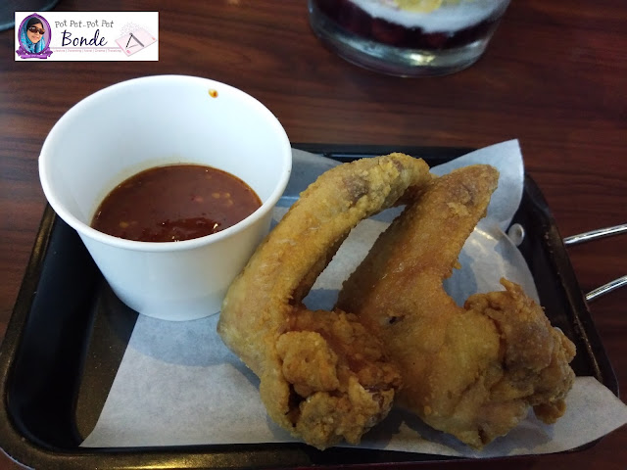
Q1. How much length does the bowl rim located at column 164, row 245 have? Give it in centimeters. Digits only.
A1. 8.8

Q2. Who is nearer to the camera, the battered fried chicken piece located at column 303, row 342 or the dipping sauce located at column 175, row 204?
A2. battered fried chicken piece

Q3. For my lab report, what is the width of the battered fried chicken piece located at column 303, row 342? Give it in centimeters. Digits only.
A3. 6.4

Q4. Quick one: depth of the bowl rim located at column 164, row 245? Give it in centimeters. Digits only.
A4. 26.3

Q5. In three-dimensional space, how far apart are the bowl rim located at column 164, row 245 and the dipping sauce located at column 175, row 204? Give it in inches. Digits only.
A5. 1.8

